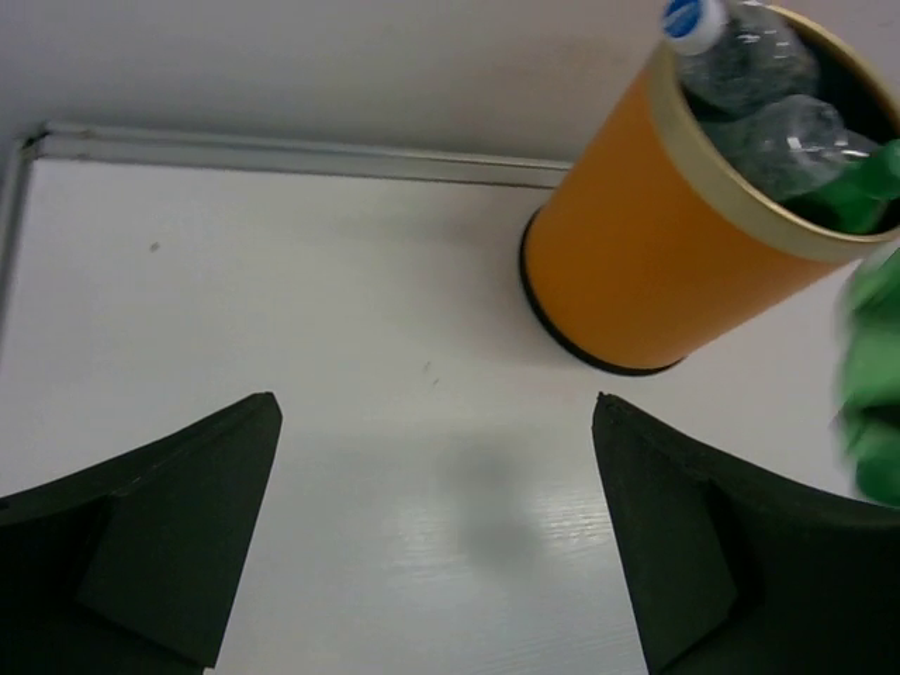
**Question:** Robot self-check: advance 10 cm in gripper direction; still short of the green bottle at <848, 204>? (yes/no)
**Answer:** yes

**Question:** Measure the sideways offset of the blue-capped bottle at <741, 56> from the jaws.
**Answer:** 19 cm to the right

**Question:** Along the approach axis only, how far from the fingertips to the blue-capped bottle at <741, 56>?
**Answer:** 28 cm

